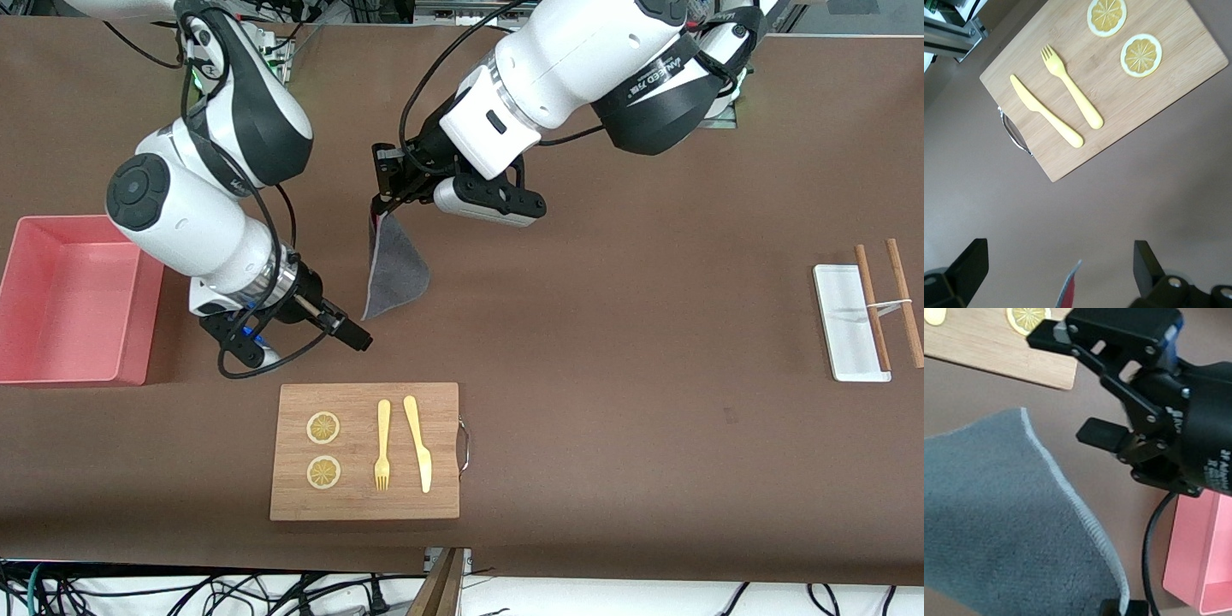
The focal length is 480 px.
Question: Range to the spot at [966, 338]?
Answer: Roughly 61.3 cm from the viewpoint.

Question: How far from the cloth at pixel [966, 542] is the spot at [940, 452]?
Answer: My estimate is 6.1 cm.

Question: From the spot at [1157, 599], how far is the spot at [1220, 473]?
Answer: About 63.9 cm.

